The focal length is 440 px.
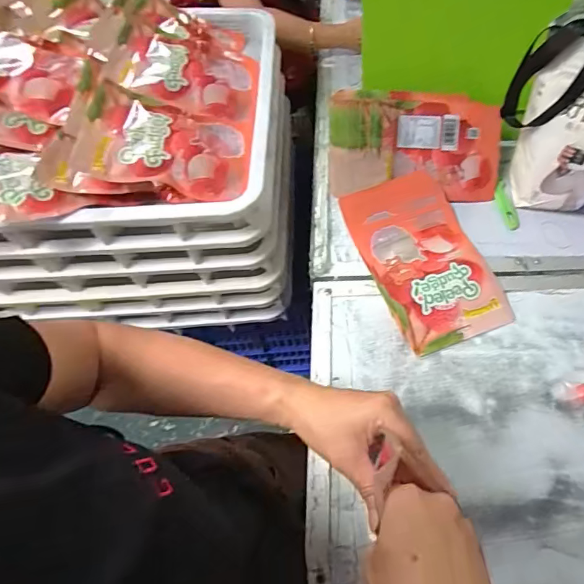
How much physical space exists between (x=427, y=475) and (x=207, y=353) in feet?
0.73

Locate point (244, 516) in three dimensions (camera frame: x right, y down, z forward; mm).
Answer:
(-49, 274, 611)

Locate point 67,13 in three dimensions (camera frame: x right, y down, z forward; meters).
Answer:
(-0.351, -0.448, 0.729)

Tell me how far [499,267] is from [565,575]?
371 millimetres

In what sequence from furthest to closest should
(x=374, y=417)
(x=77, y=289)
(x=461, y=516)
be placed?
(x=77, y=289) > (x=374, y=417) > (x=461, y=516)

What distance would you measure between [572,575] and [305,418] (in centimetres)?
32.7

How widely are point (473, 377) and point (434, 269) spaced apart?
0.16 metres

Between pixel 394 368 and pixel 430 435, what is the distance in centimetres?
9.2

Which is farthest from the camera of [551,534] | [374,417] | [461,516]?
[551,534]

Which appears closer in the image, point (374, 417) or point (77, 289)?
point (374, 417)

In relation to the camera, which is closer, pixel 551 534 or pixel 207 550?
pixel 551 534

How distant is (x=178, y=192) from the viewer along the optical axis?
618 mm

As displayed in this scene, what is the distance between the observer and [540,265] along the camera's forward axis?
2.032ft

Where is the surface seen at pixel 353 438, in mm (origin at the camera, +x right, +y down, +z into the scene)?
(55, 119, 381)

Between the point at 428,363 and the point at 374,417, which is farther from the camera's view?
the point at 428,363

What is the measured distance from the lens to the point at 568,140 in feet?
1.77

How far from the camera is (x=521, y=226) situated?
2.151ft

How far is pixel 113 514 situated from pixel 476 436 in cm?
44.3

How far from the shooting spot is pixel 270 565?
0.59 metres

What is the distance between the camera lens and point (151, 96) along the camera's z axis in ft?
2.14

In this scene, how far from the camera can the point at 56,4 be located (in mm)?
731

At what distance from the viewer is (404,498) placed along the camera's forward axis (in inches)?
12.13

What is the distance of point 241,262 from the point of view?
2.219 ft
